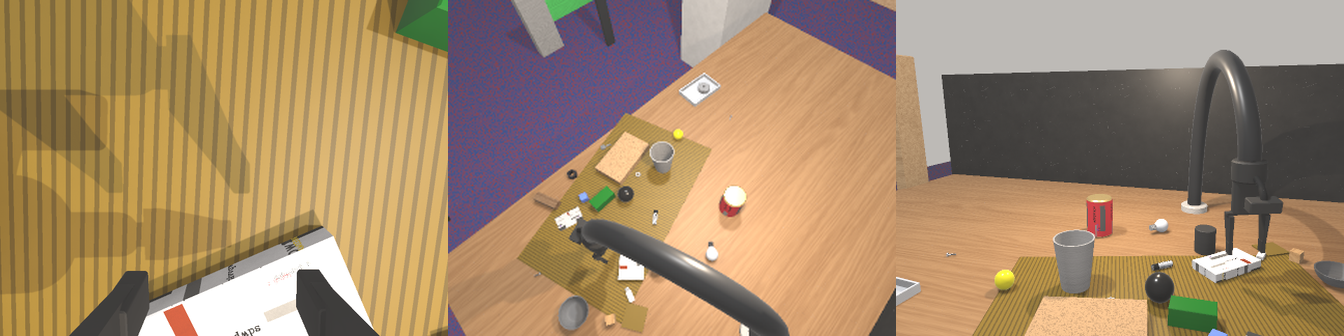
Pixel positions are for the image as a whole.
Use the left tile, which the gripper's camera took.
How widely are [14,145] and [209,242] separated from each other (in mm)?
136

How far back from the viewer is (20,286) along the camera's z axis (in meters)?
0.187

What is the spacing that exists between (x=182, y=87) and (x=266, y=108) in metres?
0.053

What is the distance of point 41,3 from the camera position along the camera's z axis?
0.550 ft

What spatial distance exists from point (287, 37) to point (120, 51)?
0.100 m

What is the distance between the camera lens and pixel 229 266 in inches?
7.16

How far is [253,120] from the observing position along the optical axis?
174 mm

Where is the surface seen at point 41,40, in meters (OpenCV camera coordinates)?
(-0.110, -0.077, 0.170)

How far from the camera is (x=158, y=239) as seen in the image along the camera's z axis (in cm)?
18.2

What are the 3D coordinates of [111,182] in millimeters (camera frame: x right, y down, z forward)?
(-71, 9, 179)

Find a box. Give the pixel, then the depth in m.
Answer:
[253,293], 0.164 m

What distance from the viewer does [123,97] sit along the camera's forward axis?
173mm

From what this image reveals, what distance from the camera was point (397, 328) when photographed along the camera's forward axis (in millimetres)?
187

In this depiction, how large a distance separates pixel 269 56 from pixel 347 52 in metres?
0.046

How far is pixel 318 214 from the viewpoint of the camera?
180mm
